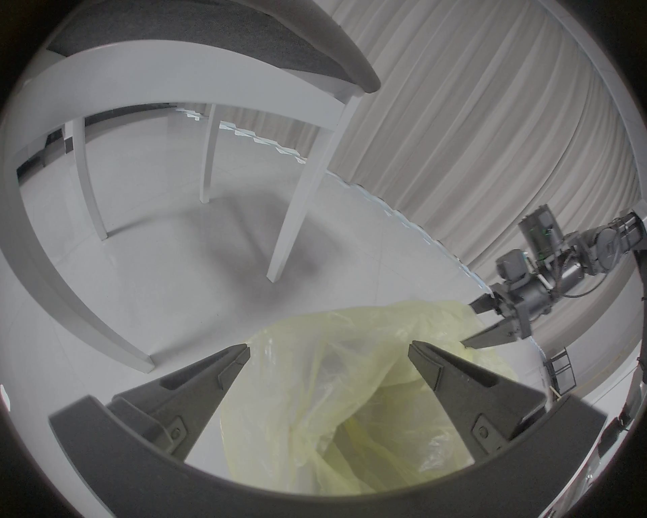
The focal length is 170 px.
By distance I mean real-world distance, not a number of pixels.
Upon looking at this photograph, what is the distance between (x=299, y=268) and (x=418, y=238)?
39.86 inches

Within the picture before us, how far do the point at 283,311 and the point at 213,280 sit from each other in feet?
0.584

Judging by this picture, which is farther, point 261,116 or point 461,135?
point 261,116

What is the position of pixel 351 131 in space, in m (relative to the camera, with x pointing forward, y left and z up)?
(1.020, -0.185, 0.888)

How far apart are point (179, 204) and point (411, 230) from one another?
4.373 ft

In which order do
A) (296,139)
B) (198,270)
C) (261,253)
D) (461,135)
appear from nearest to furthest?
(198,270) → (261,253) → (461,135) → (296,139)

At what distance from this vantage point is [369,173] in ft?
3.852

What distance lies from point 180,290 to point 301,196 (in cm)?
32.3

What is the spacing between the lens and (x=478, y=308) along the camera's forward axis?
230mm

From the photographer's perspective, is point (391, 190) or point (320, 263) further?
point (391, 190)

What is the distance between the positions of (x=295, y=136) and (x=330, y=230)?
0.974m

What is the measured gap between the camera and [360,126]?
3.240 ft

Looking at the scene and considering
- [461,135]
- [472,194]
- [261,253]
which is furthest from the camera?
[472,194]

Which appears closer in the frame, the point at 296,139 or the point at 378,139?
the point at 378,139

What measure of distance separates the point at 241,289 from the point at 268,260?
0.119 meters

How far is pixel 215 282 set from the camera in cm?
36.1

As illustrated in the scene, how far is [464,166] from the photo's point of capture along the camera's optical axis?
0.874 m

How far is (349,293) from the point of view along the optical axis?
0.520 metres

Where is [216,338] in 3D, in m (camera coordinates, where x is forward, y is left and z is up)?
(0.291, 0.210, -0.149)

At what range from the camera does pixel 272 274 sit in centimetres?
41.4

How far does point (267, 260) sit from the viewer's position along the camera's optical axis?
0.467m

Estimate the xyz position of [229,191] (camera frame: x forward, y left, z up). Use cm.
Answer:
(59.5, 36.5, 26.8)

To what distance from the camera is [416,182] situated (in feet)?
3.498
